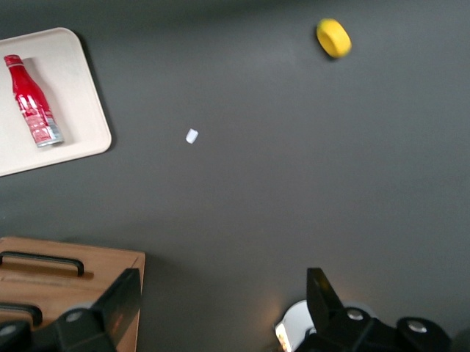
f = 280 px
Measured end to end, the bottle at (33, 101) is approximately 19.5cm.
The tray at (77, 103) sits 62.8cm from the camera.
